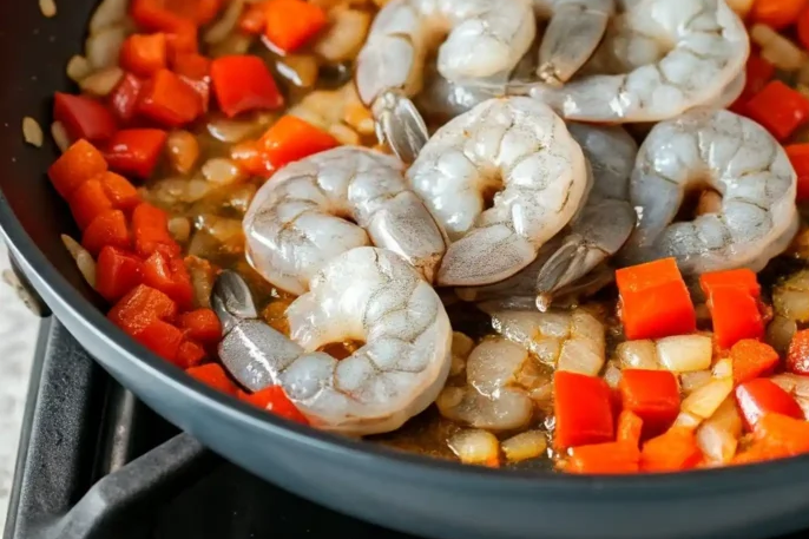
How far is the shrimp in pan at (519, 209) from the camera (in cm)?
64.7
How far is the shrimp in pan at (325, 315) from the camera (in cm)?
62.3
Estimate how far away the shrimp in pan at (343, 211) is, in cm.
64.9
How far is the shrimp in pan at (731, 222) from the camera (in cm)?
66.4
